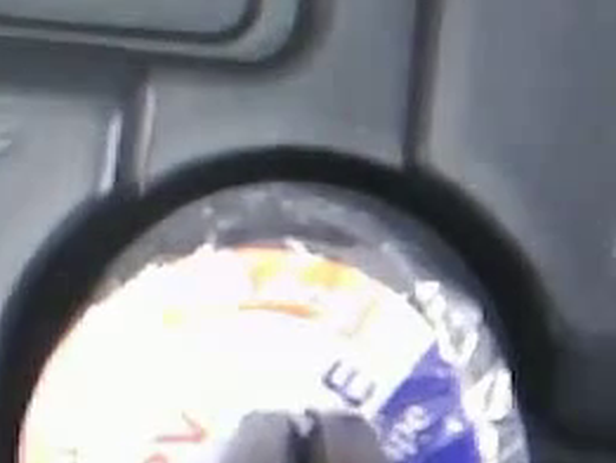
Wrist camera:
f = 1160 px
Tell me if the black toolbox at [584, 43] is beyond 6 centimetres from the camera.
yes
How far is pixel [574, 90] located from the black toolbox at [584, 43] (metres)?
I'd say 0.006 metres.
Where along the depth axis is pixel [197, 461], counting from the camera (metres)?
Roughly 0.119 metres from the viewpoint.
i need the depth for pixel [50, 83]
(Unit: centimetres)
Close to 14.1 centimetres.
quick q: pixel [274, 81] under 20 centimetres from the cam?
yes
